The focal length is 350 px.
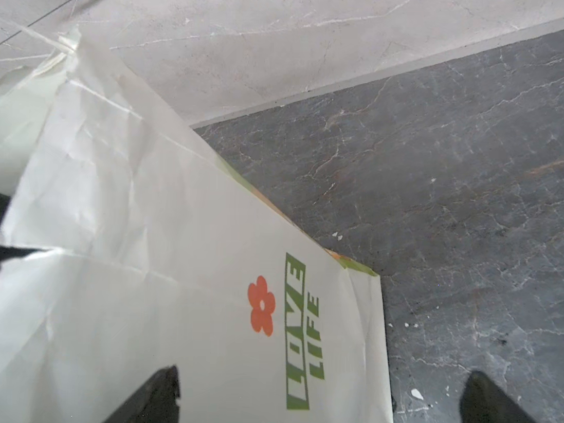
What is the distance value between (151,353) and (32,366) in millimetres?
28

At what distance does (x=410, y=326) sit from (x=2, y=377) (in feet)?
0.850

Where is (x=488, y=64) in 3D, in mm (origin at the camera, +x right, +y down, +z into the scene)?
(230, -153, 351)

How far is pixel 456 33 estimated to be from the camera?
0.390m

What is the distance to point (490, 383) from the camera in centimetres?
8.2

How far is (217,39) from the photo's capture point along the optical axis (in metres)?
0.487

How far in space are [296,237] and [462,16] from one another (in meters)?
0.354

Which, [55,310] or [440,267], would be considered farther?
[440,267]

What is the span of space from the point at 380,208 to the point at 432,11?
236 millimetres

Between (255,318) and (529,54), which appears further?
(529,54)

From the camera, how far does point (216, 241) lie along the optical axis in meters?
0.143

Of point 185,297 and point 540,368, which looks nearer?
point 185,297

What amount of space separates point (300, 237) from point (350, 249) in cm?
15.1

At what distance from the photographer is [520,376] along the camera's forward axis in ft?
0.738

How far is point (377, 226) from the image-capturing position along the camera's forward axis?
335 millimetres

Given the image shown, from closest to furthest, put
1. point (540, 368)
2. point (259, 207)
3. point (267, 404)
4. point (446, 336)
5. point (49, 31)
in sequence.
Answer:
point (267, 404), point (259, 207), point (540, 368), point (446, 336), point (49, 31)

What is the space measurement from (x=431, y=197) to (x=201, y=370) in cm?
26.9

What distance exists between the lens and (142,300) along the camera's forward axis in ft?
0.368

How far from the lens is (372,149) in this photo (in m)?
0.383

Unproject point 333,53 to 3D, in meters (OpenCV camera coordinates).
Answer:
(0.072, -0.204, 0.458)

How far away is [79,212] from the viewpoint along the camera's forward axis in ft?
0.352

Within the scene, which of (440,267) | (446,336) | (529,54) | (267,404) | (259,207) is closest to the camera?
(267,404)

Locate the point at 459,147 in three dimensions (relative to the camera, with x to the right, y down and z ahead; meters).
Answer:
(0.179, -0.060, 0.325)
